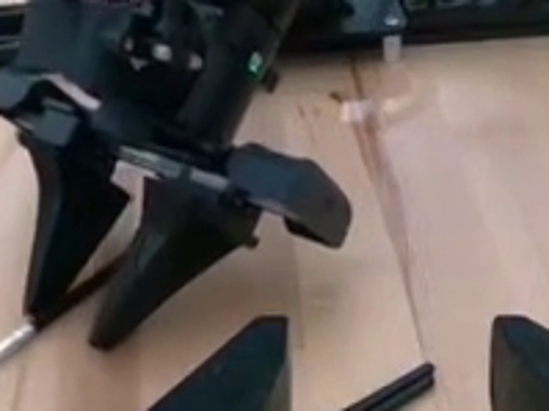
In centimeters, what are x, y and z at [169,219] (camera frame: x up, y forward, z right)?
(-0.5, 36.2, -4.2)

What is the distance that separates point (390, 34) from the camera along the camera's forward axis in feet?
1.871

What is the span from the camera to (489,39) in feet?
1.938

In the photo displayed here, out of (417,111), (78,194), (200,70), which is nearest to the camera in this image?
(200,70)

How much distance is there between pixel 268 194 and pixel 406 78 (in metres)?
0.250

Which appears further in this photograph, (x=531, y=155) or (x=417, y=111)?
(x=417, y=111)

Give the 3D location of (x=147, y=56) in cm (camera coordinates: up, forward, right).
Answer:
(5.7, 34.7, -4.8)

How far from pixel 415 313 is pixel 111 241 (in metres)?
0.153

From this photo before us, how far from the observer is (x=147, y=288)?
14.51 inches

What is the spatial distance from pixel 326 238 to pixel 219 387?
27.4 cm

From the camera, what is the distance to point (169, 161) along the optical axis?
0.363 m

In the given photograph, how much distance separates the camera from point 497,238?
0.422 m

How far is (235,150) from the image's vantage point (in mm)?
349

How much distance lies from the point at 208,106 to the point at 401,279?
11.7cm

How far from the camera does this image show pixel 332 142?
0.501m

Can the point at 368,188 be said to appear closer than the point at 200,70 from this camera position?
No

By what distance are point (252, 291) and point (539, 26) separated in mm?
308

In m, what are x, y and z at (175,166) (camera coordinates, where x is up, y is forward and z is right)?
(0.015, 0.360, -0.039)

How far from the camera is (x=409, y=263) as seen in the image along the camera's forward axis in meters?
0.411

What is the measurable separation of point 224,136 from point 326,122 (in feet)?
0.511

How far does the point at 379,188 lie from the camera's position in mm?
461

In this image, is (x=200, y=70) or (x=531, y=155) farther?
(x=531, y=155)

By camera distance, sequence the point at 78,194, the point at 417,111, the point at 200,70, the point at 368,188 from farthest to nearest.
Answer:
the point at 417,111 > the point at 368,188 > the point at 78,194 > the point at 200,70
